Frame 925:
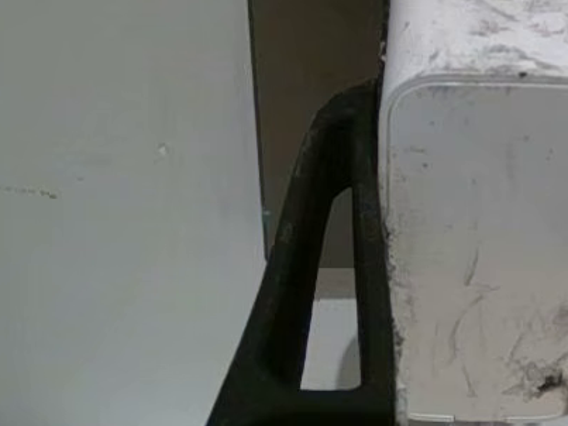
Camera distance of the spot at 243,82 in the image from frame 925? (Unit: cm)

18.3 cm

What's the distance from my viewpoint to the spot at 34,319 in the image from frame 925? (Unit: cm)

22.5 cm

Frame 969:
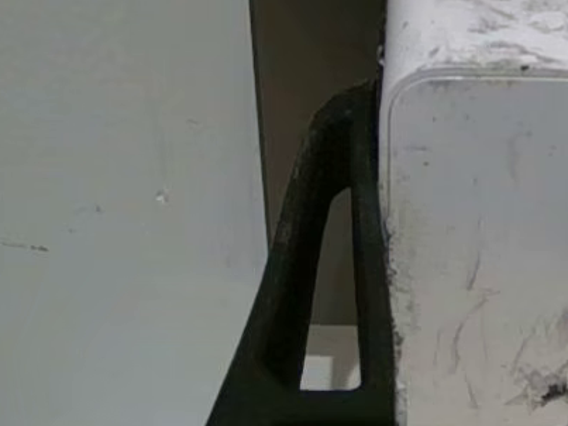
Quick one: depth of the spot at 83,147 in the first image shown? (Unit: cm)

19.7 cm

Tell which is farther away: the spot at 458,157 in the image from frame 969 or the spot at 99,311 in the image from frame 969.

the spot at 99,311 in the image from frame 969

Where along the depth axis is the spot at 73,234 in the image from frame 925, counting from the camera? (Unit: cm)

21.0 cm

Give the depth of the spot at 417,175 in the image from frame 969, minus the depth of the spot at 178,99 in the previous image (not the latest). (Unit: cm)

-8.0 cm

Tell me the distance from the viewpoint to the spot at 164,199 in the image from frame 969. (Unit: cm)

18.1 cm

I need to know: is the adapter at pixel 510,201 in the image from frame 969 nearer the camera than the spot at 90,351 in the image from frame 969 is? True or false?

true

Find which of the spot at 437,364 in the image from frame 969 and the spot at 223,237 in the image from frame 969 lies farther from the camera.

the spot at 223,237 in the image from frame 969

